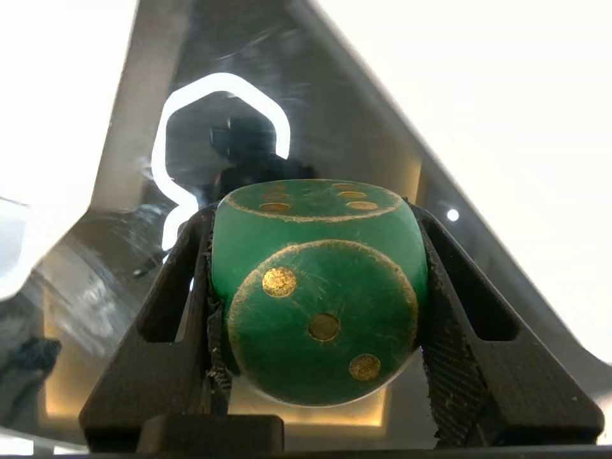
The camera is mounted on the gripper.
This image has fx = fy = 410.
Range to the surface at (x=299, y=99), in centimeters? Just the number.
19.8
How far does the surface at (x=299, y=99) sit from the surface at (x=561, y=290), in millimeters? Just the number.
188
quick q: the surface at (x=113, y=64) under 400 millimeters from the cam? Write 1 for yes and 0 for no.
1
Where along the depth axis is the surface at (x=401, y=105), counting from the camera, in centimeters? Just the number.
20.8
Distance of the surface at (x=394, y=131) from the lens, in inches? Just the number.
8.3
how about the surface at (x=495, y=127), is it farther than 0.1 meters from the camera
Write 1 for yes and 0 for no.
1
